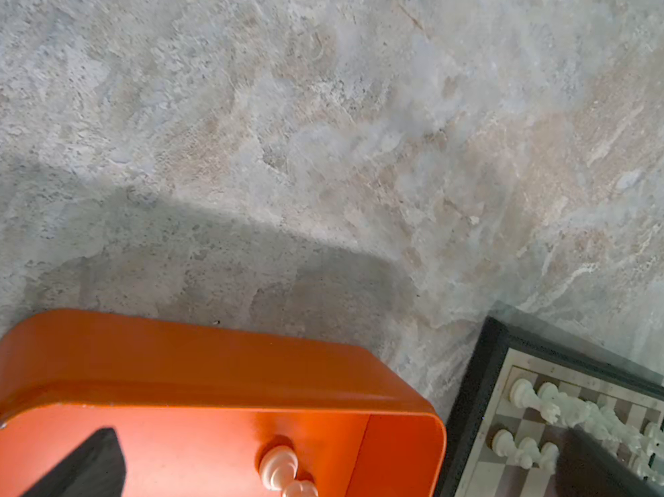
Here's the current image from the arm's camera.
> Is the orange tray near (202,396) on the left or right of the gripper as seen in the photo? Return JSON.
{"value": "left"}
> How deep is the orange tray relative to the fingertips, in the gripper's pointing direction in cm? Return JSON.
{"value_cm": 4.4}
